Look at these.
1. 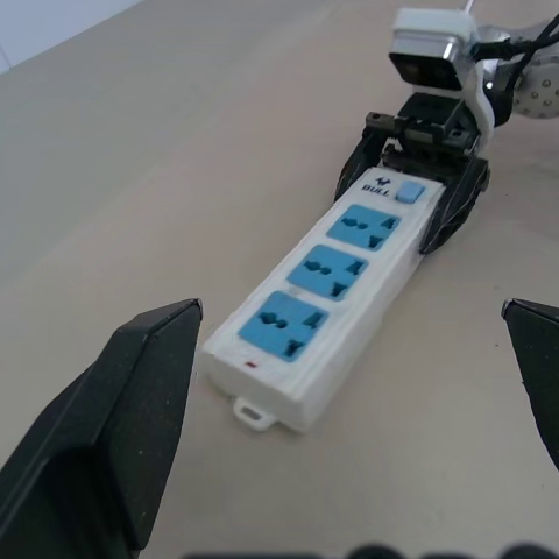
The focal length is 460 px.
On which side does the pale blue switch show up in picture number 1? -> right
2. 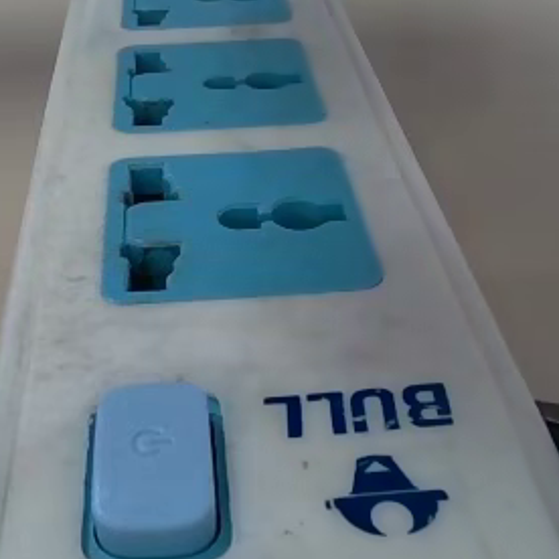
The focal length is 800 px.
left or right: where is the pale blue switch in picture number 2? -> left
